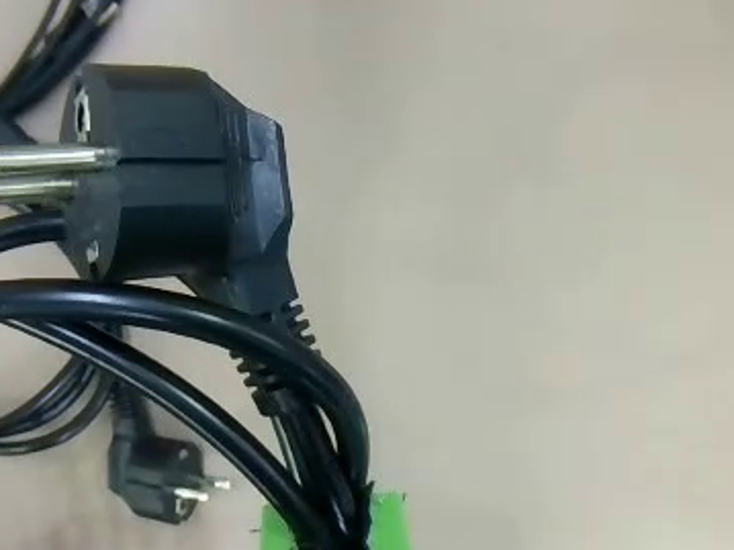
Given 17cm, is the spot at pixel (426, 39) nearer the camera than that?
No
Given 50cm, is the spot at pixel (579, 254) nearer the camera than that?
Yes
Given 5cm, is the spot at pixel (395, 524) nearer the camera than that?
No
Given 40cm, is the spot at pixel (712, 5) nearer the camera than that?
Yes
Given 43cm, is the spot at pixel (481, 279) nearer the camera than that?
Yes
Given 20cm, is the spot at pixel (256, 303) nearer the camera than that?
Yes
